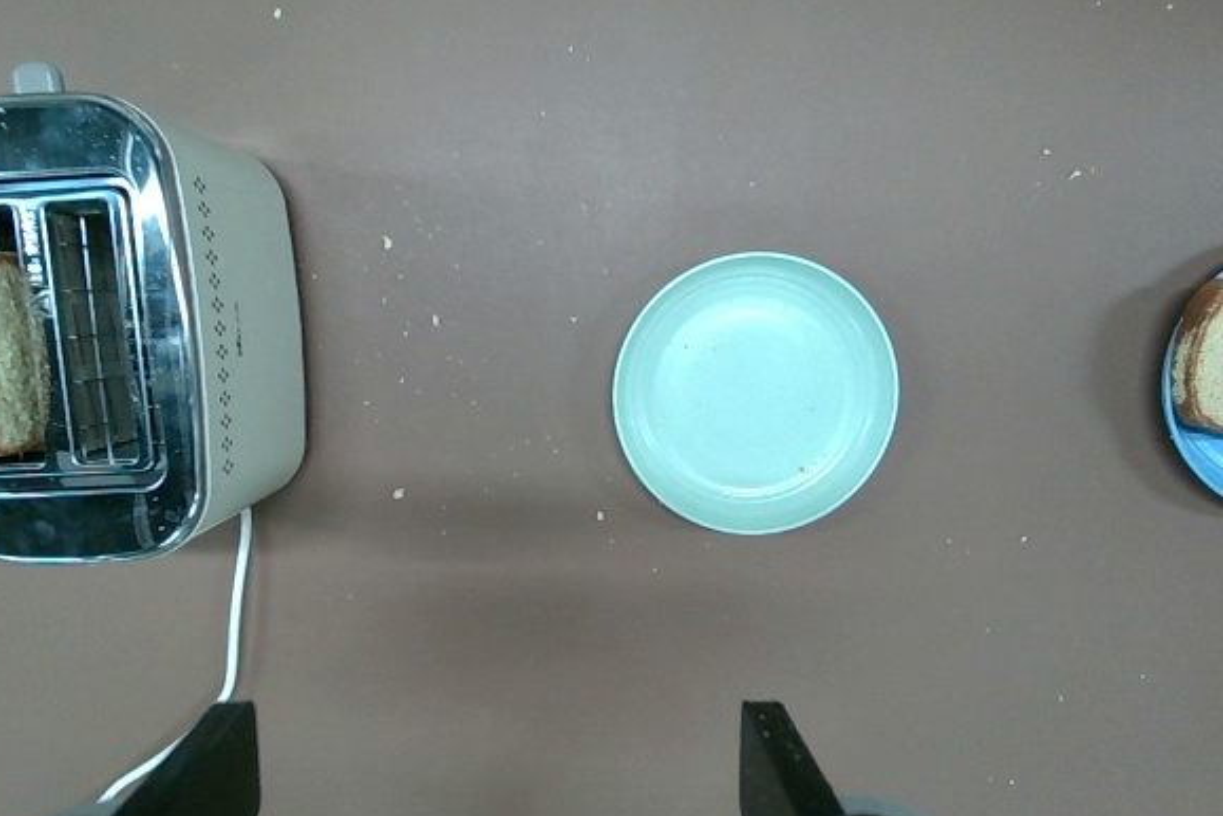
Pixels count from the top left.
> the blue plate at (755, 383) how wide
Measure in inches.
approx. 7.8 inches
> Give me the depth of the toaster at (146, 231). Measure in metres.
approx. 0.417 metres
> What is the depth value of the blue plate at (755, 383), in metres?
approx. 0.585 metres
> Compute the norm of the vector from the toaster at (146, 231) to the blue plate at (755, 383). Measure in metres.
approx. 0.397 metres
